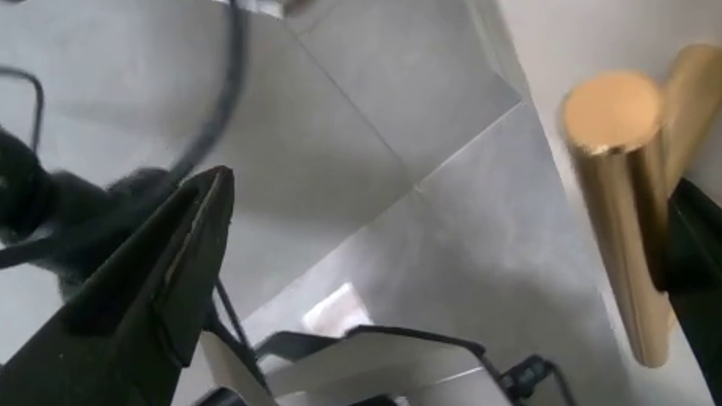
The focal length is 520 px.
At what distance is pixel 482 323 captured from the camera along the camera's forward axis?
72.1cm

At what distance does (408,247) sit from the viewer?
0.840 m

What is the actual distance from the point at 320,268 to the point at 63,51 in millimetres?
531

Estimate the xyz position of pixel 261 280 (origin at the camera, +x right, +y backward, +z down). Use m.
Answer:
(-0.171, -0.916, 0.136)

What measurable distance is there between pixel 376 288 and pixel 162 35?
0.497 metres

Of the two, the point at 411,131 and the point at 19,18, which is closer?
the point at 19,18

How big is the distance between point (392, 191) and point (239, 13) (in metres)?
0.387

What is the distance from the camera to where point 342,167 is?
78.3 centimetres

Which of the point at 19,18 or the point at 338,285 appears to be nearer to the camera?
the point at 19,18

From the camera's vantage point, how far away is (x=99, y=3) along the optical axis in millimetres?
520

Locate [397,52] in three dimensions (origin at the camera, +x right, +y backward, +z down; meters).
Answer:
(0.049, -0.674, -0.198)

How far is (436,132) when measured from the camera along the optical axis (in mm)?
789

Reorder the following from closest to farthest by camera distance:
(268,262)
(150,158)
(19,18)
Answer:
(19,18), (150,158), (268,262)

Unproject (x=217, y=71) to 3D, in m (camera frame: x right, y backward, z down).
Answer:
(-0.167, -0.614, -0.155)

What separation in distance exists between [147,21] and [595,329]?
631 millimetres

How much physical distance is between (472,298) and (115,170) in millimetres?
511

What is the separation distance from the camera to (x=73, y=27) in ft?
1.736

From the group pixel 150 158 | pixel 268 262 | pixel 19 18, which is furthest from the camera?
pixel 268 262

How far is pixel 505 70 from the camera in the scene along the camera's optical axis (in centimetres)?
75.5

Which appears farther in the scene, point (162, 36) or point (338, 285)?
point (338, 285)

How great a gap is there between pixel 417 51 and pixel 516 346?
0.419 m

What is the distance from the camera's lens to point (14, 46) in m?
0.526

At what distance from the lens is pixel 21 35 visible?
0.521 metres
